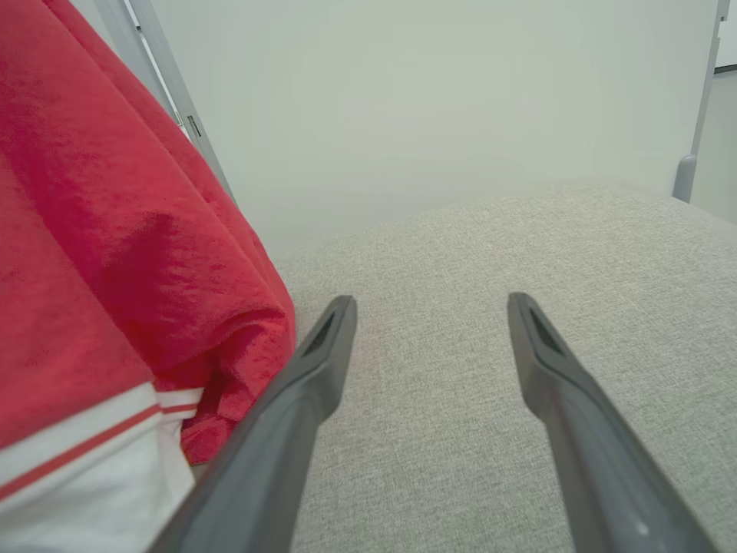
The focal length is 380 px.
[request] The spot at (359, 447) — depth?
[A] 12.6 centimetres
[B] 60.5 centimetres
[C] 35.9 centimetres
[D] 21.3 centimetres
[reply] D
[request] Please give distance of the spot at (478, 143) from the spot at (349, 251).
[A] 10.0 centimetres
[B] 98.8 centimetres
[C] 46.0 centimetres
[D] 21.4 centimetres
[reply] C
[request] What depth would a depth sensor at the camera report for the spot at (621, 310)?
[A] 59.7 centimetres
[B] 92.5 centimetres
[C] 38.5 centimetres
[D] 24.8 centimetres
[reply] D
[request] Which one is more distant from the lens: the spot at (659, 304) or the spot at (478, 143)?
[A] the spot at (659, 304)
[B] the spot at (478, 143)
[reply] B
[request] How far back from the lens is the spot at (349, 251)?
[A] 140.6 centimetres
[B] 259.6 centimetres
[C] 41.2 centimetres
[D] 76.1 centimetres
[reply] C
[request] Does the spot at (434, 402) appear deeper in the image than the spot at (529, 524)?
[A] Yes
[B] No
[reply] A
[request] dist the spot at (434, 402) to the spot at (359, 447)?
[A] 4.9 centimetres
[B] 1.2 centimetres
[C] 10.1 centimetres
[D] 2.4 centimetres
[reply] A
